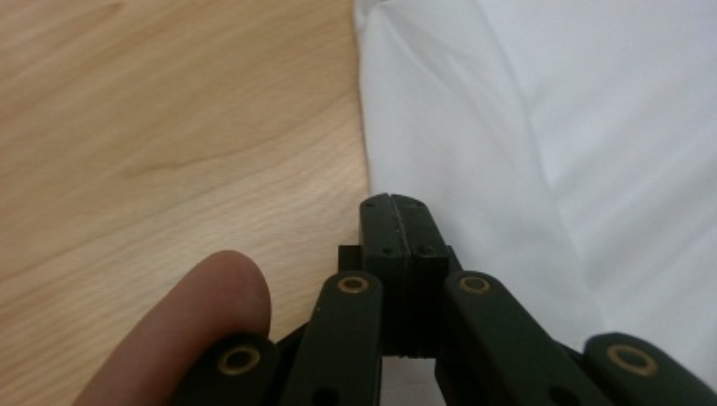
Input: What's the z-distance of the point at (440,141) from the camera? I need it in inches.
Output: 4.7 inches, roughly.
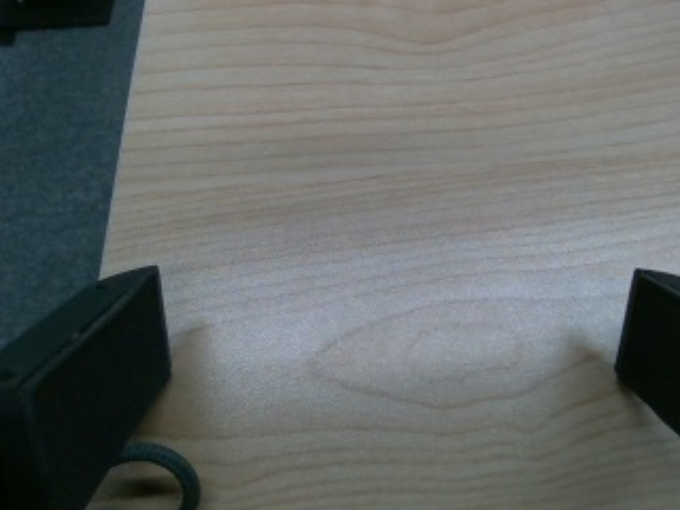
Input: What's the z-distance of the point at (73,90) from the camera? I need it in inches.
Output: 36.2 inches, roughly.
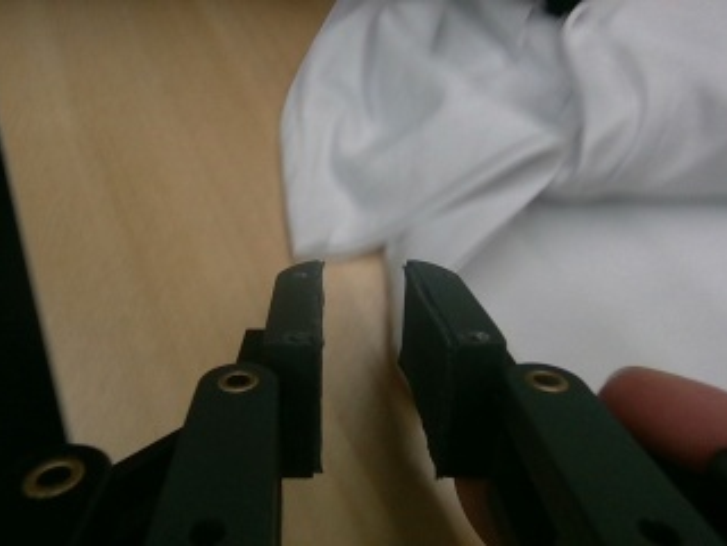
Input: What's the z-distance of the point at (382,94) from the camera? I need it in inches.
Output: 6.4 inches, roughly.
